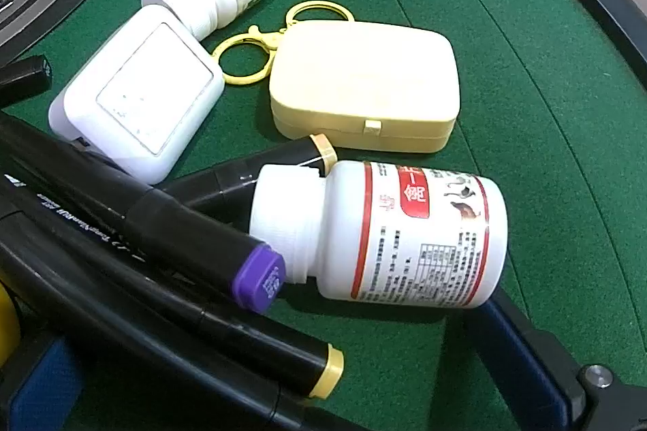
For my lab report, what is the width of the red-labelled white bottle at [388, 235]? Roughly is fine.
3 centimetres

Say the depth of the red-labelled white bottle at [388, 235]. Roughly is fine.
9 centimetres

